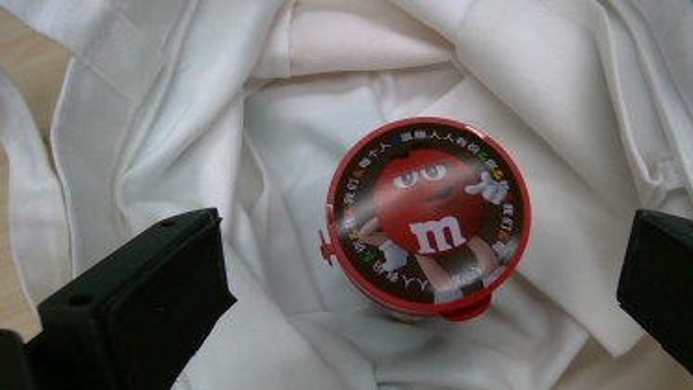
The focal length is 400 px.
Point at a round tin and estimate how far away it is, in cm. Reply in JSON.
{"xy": [428, 208], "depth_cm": 12.3}
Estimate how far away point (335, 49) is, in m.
0.213
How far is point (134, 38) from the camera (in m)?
0.152
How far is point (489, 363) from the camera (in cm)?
16.3
